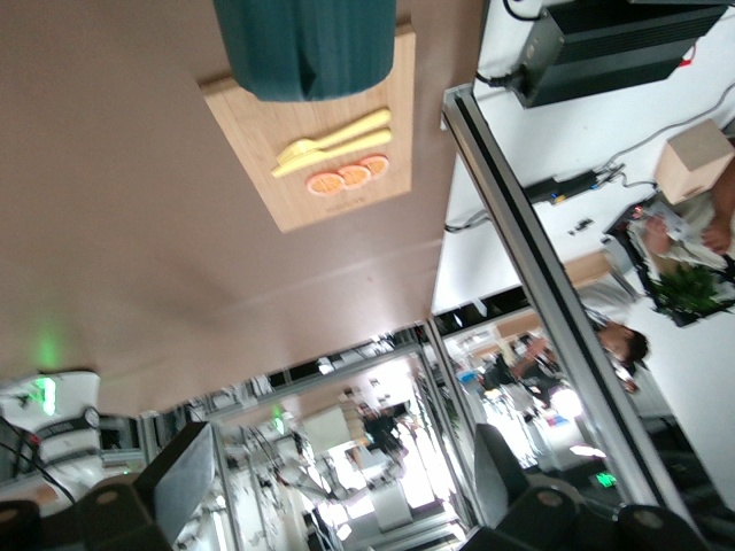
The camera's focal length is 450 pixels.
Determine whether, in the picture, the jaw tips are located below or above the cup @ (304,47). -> In the picture, the jaw tips are below the cup @ (304,47).
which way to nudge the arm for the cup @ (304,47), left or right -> Left, as far as I can tell.
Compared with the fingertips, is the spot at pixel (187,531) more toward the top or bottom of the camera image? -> The spot at pixel (187,531) is nearer the bottom of the camera image than the fingertips.
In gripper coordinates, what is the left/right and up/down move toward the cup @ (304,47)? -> The gripper should go 0.6 inches to the left and 5.9 inches up.
